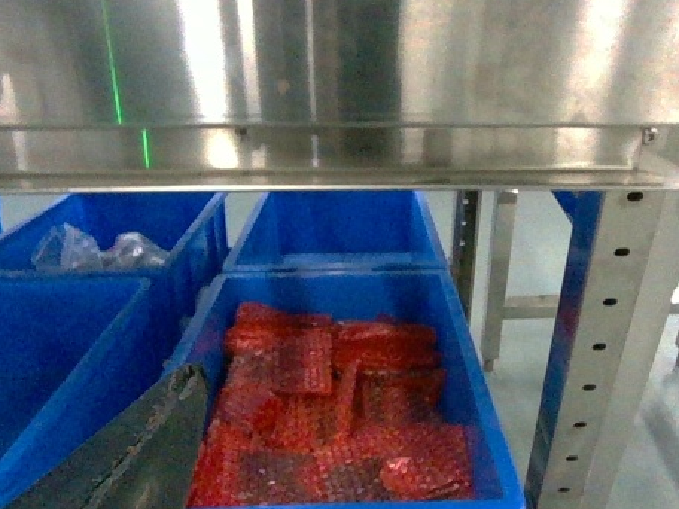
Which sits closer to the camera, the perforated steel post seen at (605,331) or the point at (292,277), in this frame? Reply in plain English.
The perforated steel post seen at (605,331) is the nearer one.
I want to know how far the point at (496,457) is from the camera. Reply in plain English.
It's about 521 mm away.
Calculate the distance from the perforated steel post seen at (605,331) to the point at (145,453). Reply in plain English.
~495 mm
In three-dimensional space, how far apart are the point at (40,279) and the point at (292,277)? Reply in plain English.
I get 369 mm.
